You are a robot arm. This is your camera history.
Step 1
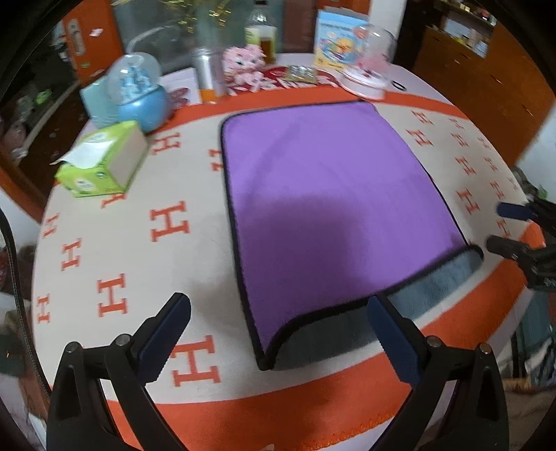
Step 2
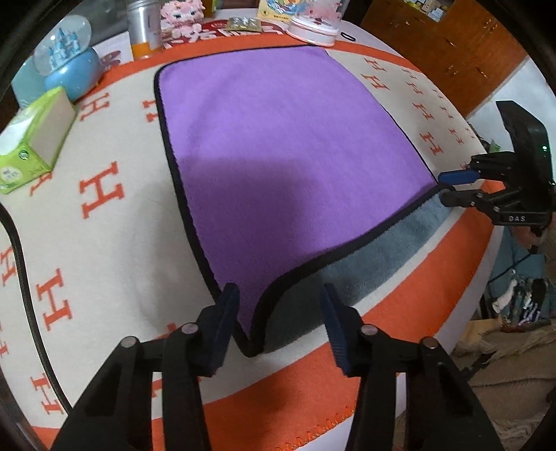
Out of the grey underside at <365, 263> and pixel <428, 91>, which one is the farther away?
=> Pixel <428, 91>
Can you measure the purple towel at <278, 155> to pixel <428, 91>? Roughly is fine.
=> 0.56 m
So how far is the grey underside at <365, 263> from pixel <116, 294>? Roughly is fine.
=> 0.19 m
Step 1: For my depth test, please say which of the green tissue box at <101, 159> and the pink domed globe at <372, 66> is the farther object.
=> The pink domed globe
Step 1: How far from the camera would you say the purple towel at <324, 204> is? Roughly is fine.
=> 0.22 m
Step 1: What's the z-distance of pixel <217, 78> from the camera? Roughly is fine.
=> 0.29 m
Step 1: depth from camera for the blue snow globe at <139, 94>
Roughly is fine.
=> 0.23 m
